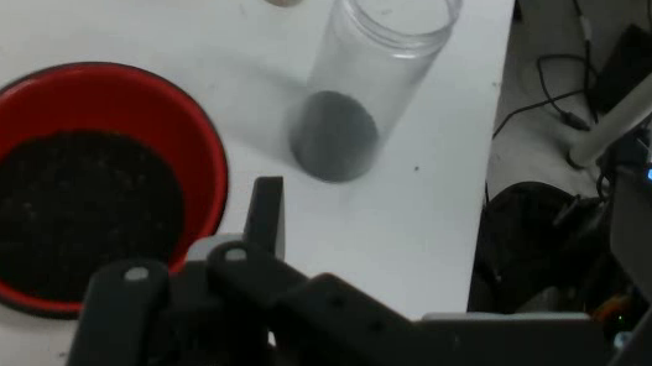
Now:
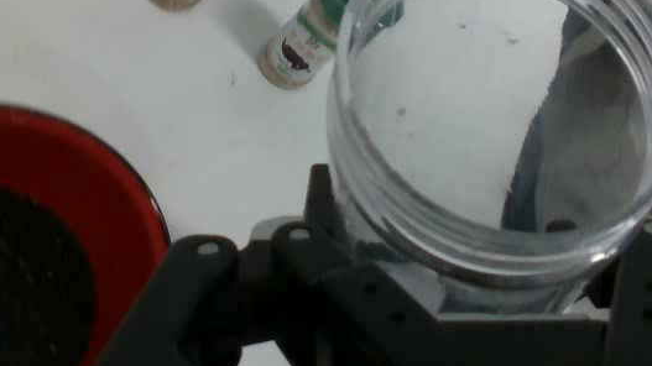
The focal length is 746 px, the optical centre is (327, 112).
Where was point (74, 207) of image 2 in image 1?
[144, 127]
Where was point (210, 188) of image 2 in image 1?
[248, 95]
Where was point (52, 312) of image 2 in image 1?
[150, 200]
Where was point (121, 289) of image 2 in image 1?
[194, 172]
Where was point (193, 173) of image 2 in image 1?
[231, 88]
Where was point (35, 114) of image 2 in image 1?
[92, 64]
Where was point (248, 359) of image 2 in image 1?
[311, 209]
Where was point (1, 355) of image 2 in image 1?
[122, 233]
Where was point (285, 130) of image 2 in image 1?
[295, 38]
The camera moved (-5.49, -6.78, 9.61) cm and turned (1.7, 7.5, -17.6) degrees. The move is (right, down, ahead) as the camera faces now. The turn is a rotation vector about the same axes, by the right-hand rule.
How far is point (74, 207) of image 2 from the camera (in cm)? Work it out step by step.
Match in image 1: (144, 127)
Lens distortion: small
Corrected for the turn = (144, 127) rotated by (-1.7, -7.5, 17.6) degrees = (39, 76)
Disparity in y = 76 − 207 = -131 px
Pixels from centre = 76 − 112 = -36 px
Depth = (focal length × move down − pixels from centre × move ahead) ÷ disparity = (746 × (-6.78) − (-36) × 9.61) ÷ (-131) = (-5057.88 − (-345.96)) ÷ (-131) = -4711.92 ÷ (-131) = 36.0 cm
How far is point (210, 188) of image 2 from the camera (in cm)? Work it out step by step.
Match in image 1: (248, 95)
Lens distortion: small
Corrected for the turn = (248, 95) rotated by (-1.7, -7.5, 17.6) degrees = (155, 78)
Disparity in y = 78 − 188 = -110 px
Pixels from centre = 78 − 112 = -34 px
Depth = (focal length × move down − pixels from centre × move ahead) ÷ disparity = (746 × (-6.78) − (-34) × 9.61) ÷ (-110) = (-5057.88 − (-326.74)) ÷ (-110) = -4731.14 ÷ (-110) = 43.0 cm
